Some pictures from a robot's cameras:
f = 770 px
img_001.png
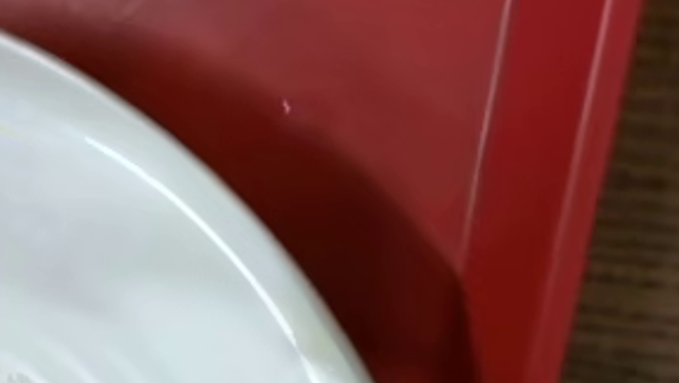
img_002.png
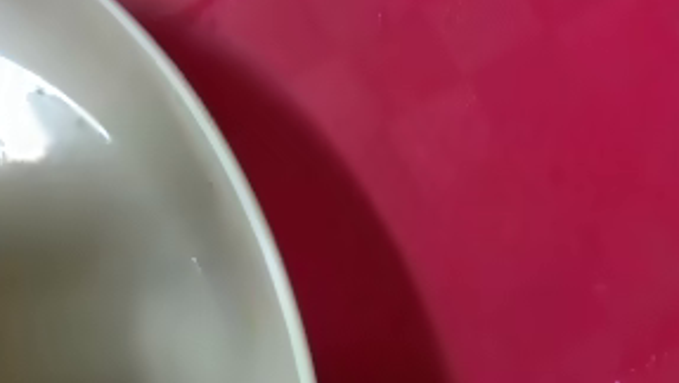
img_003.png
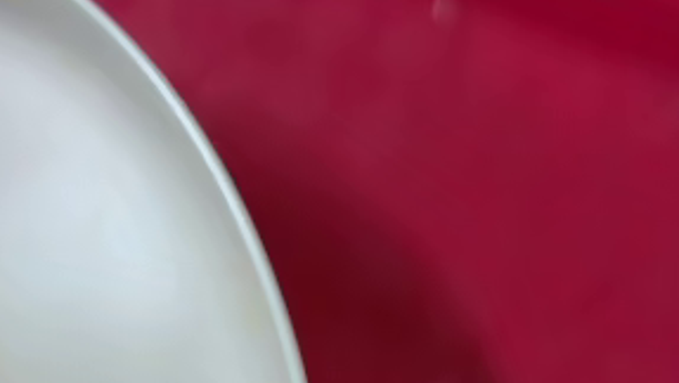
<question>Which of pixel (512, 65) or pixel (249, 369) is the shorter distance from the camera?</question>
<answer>pixel (249, 369)</answer>
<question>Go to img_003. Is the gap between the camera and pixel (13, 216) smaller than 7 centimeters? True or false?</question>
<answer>false</answer>
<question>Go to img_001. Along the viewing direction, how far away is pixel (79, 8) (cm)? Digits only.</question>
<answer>11.9</answer>
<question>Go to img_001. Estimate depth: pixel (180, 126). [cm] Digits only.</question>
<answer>11.8</answer>
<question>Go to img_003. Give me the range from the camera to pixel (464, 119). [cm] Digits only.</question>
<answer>15.2</answer>
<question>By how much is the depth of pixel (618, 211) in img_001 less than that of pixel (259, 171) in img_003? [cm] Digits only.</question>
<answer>4.4</answer>
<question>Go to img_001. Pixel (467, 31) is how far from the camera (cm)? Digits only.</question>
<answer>10.7</answer>
